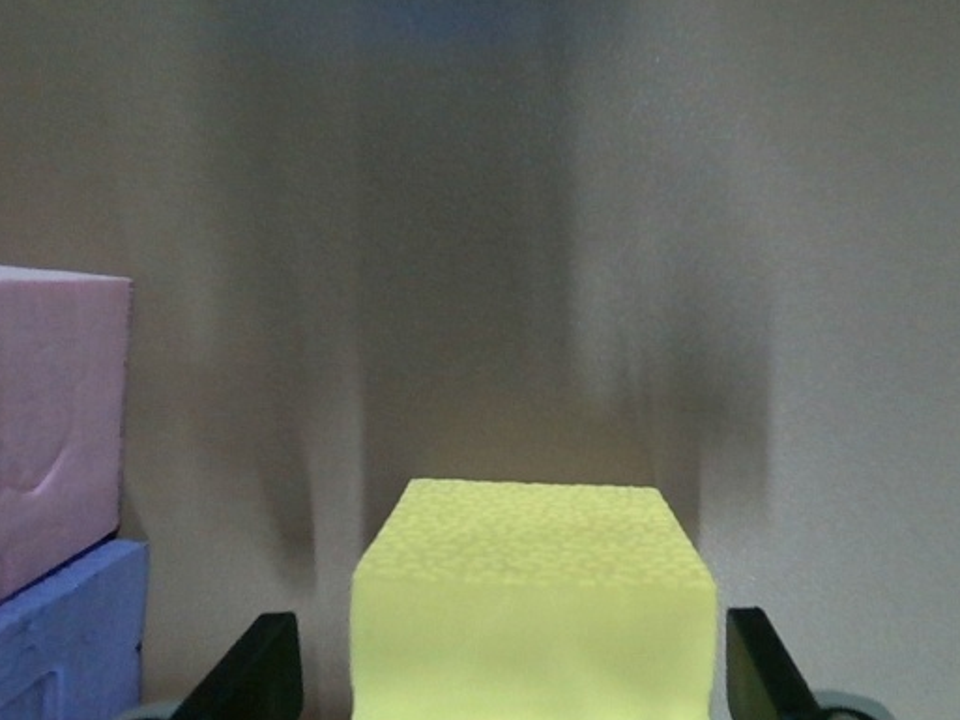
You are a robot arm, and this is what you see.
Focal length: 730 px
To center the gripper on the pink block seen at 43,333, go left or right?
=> left
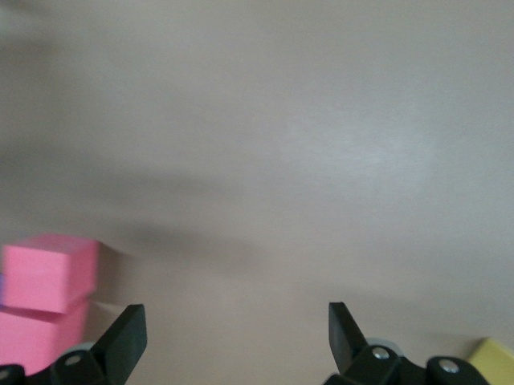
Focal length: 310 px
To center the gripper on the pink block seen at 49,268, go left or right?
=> left
